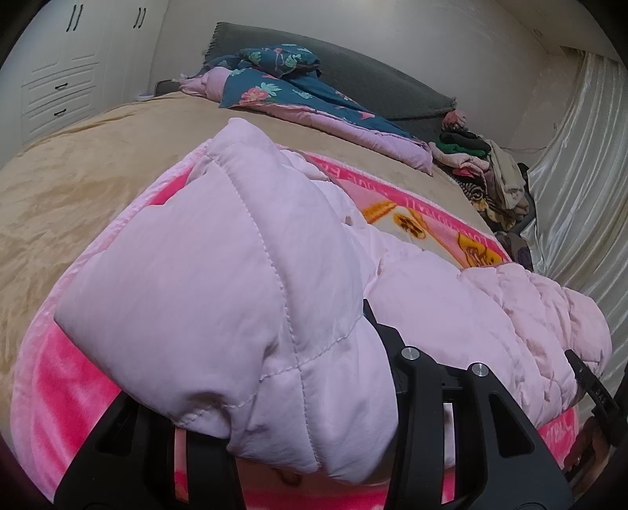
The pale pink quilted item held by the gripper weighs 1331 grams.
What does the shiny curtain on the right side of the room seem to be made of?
It seems to be made of a smooth, satin-like fabric.
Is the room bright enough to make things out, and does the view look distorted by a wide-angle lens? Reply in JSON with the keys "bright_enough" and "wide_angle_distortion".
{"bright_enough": true, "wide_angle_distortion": true}
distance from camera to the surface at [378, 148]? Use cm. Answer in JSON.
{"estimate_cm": 113.0}
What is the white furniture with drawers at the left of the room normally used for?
It is normally used for storing clothes and other household belongings.
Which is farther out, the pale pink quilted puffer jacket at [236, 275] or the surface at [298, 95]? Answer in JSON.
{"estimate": "surface at [298, 95]"}
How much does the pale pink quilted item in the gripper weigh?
1331 grams
